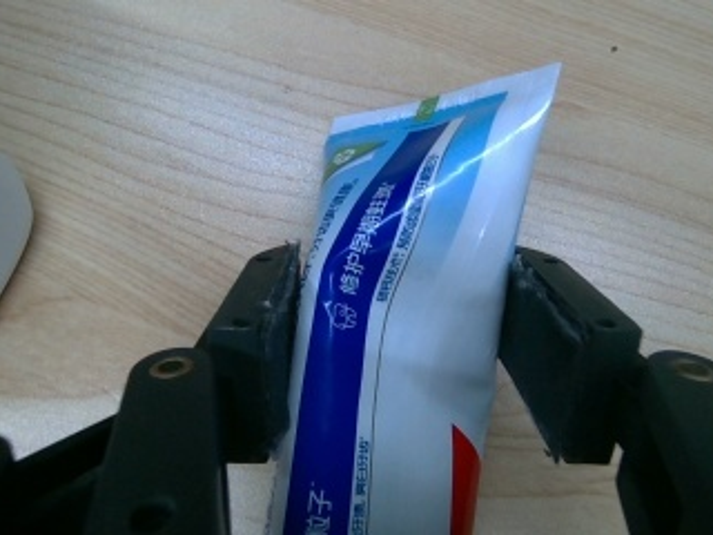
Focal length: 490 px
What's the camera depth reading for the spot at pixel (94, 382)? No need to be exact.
The depth of the spot at pixel (94, 382) is 12 cm.

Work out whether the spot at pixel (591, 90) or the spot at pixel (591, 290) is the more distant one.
Comparing the spot at pixel (591, 90) with the spot at pixel (591, 290), the object at greater depth is the spot at pixel (591, 90).

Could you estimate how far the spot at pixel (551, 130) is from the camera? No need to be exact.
From the viewpoint of this photo, the spot at pixel (551, 130) is 13 cm away.

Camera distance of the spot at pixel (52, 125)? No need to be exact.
The camera is separated from the spot at pixel (52, 125) by 13 cm.

